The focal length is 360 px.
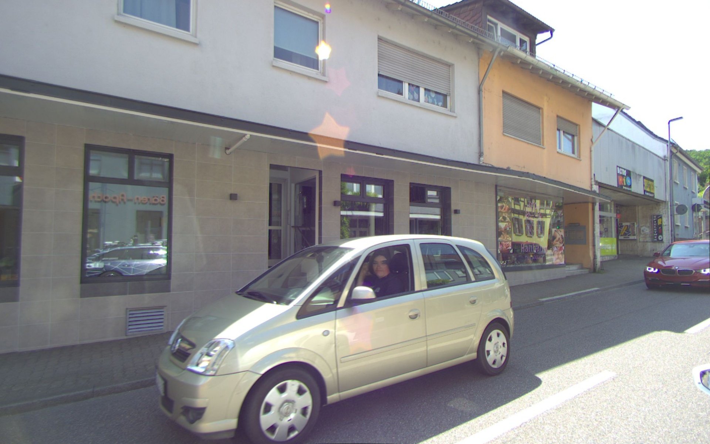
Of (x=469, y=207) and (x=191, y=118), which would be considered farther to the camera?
(x=469, y=207)

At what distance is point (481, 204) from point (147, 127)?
8199 mm

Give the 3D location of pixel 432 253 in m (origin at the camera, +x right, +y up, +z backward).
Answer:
(0.86, -0.31, -4.16)

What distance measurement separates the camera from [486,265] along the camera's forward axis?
4399mm

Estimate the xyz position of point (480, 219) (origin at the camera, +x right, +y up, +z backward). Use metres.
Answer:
(3.45, 0.12, -10.22)

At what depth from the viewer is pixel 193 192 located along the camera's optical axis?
6.14 m

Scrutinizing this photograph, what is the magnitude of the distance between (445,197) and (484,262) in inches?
210

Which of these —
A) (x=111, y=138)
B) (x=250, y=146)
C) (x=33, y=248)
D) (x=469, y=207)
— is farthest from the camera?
(x=469, y=207)

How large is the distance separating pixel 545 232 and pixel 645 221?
15.1 meters

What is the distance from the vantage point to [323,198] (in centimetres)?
749

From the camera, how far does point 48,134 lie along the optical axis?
5.16 metres

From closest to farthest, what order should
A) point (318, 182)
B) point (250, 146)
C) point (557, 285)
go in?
point (250, 146) → point (318, 182) → point (557, 285)

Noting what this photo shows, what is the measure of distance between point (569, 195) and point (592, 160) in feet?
5.86

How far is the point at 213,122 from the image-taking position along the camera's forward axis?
5.17 m

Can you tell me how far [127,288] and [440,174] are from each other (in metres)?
7.13

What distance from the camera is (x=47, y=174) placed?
5.12m

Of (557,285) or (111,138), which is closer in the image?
(111,138)

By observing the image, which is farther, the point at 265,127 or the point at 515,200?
the point at 515,200

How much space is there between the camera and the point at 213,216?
6320mm

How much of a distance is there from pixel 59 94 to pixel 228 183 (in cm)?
261

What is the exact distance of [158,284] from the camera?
5846 millimetres

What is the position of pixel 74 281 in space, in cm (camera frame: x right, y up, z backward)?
(-410, -78, -527)

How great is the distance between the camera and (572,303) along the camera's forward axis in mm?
8491
